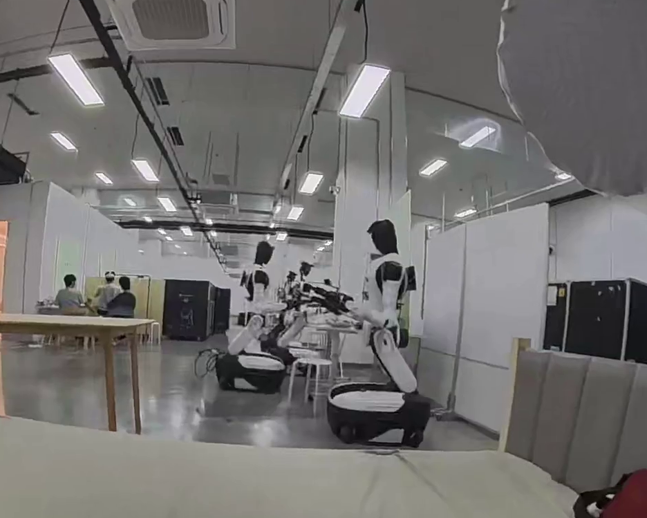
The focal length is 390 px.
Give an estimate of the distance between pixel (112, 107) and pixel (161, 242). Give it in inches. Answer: 117.2
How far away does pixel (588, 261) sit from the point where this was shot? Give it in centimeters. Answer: 677.9
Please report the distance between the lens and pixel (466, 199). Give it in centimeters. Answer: 901.4
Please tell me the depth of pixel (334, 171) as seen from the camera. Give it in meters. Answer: 7.708
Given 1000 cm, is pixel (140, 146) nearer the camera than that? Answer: yes
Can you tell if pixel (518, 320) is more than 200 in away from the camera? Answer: no
